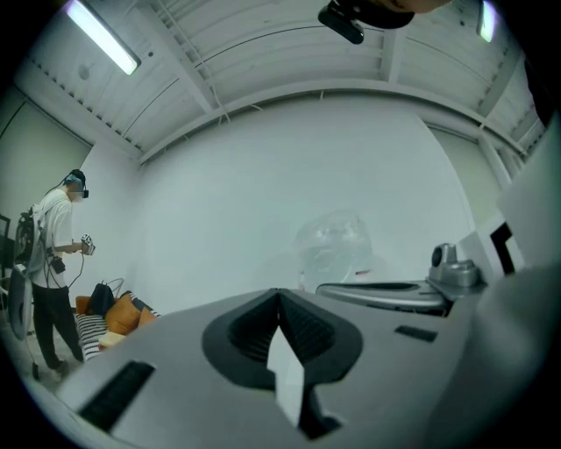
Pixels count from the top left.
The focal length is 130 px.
the surface at (160, 265)–the surface at (390, 279) distance (cm): 162
the surface at (332, 165) distance from lens (cm): 75
the surface at (236, 131) camera distance (cm): 111
the surface at (160, 265)/the surface at (390, 279) farther from lens: surface at (160, 265)
the surface at (372, 116) depth estimate (cm): 79
the surface at (172, 255) depth (cm): 89
range to the surface at (167, 235) (cm): 96
